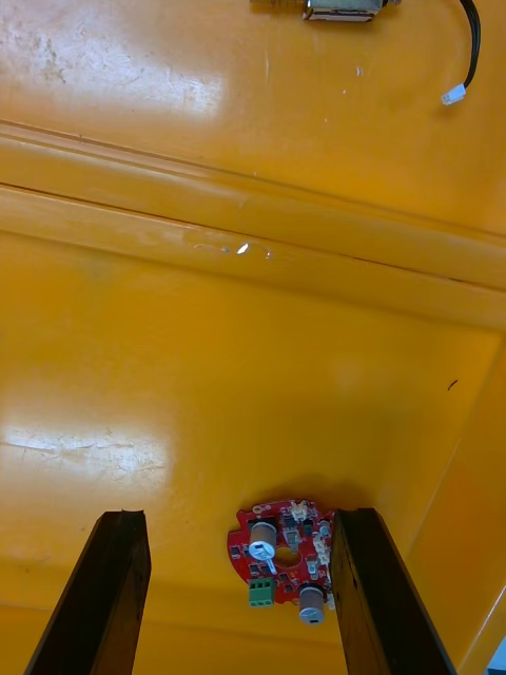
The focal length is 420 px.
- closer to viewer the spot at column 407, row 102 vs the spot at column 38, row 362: spot at column 407, row 102
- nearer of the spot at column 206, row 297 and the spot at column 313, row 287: spot at column 313, row 287
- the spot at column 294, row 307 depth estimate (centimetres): 22
